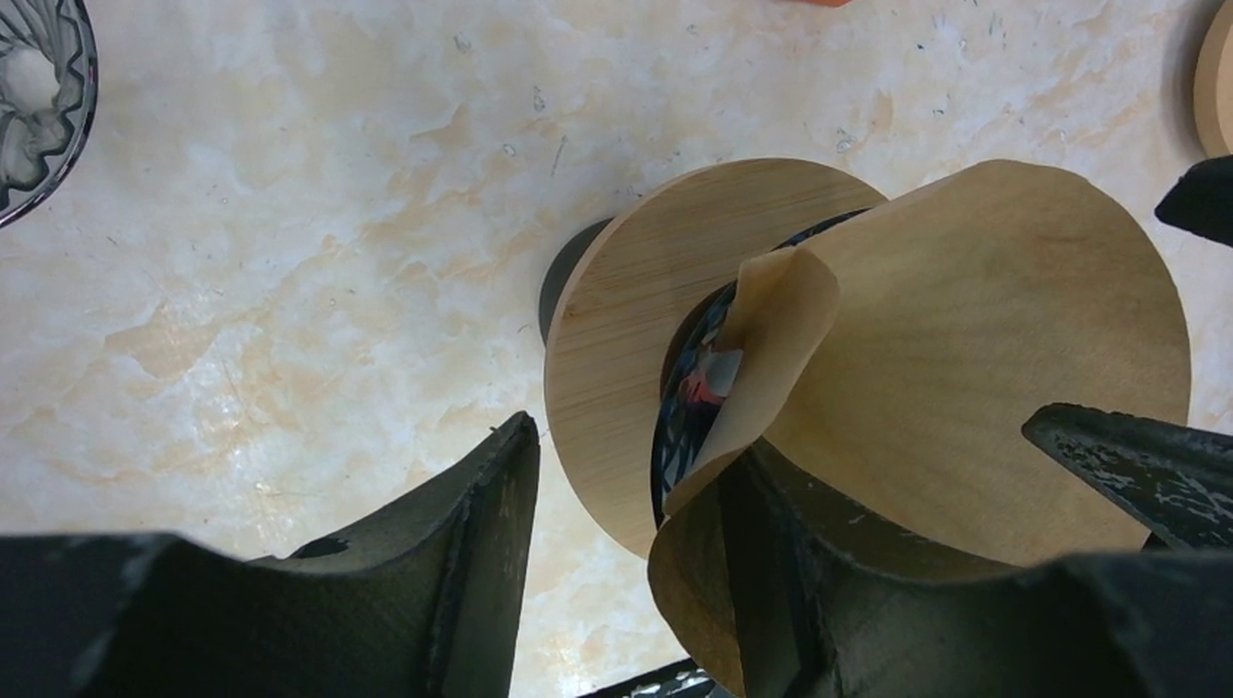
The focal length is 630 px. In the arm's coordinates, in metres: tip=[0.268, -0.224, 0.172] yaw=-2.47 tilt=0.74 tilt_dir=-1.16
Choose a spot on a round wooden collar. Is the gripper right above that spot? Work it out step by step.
Round wooden collar: at (730, 210)
Going straight down, the gripper lands at: (613, 413)
Gap right in the image ~ 0.030 m
Gap up in the image ~ 0.053 m
Image right, in the arm's axes = (cos(yaw), sin(yaw)) = (cos(-2.47), sin(-2.47)) = (-0.783, -0.622)
Image up, in the arm's axes = (-sin(yaw), cos(yaw)) = (0.622, -0.783)
Move = gap right * image right + gap up * image up = 0.030 * (-0.783, -0.622) + 0.053 * (0.622, -0.783) = (0.009, -0.060) m
Goal = tip + move = (0.268, -0.224) + (0.009, -0.060) = (0.277, -0.284) m
Length of the move = sqrt(0.009**2 + (-0.060)**2) = 0.061 m
Lined up (within 0.02 m)? 0.061 >= 0.02, so no
